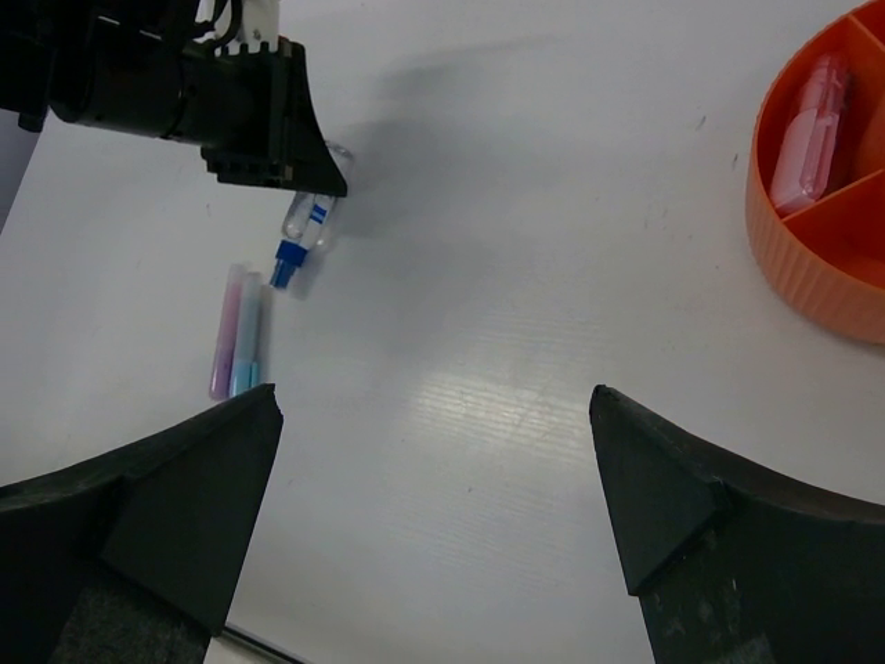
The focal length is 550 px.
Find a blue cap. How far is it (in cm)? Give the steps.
Location: (291, 255)
Opposite edges: (277, 288), (295, 243)
Apparent size = √((295 − 277)² + (288 − 243)²) = 48 px
Actual size ≈ 3.9 cm
Distance = focal length × actual size / apparent size = 550 × 3.9 / 48 = 44.7 cm
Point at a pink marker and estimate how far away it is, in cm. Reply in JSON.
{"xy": [799, 180], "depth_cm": 22.9}
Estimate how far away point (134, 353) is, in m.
0.515
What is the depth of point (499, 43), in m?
0.432
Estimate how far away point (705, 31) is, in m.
0.362
